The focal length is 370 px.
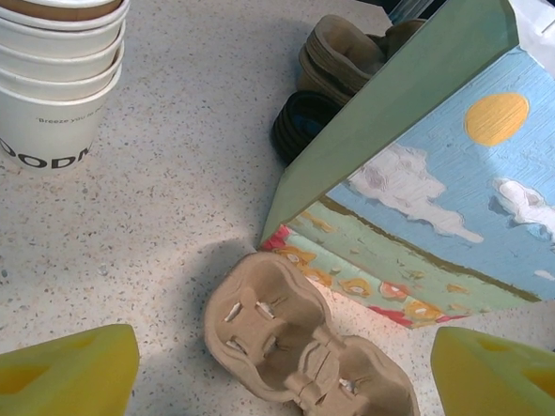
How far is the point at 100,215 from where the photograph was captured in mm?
305

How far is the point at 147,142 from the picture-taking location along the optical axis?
357 mm

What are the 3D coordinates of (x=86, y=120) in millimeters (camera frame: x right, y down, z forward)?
(-131, -60, 249)

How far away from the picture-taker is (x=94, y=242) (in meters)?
0.294

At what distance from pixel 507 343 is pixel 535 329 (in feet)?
1.921

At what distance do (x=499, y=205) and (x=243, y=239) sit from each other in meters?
0.222

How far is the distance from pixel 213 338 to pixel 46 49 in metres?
0.203

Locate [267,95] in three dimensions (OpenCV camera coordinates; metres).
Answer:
(-0.013, -0.145, 0.472)

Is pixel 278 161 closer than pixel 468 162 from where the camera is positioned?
No

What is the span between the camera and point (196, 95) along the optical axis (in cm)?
41.4

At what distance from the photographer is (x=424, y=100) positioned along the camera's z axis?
0.203 meters

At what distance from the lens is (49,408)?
61mm

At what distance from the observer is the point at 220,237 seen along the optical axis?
1.152 feet

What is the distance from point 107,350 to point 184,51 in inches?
16.70

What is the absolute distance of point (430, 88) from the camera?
20.5cm

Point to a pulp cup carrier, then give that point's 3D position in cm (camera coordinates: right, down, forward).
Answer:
[307,346], at (2.5, 11.6, 30.3)

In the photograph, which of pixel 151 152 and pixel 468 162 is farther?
pixel 151 152

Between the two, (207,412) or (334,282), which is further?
(334,282)
